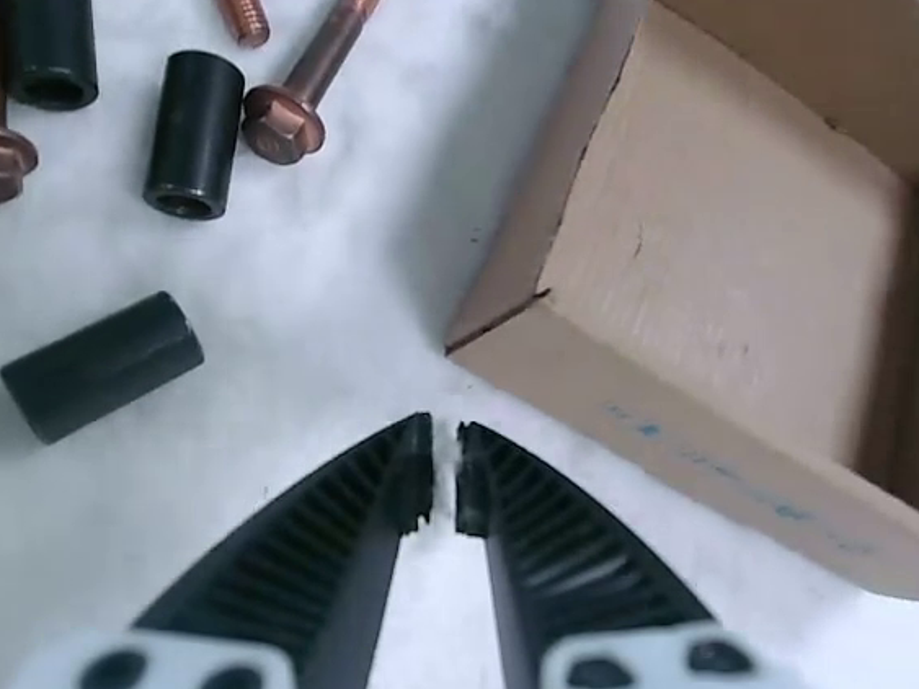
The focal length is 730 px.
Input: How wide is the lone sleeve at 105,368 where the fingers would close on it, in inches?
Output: 0.7 in.
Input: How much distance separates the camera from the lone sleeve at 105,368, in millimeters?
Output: 143 mm.
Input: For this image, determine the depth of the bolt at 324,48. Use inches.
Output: 7.1 in.
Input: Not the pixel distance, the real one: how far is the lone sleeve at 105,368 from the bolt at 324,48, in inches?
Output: 3.6 in.
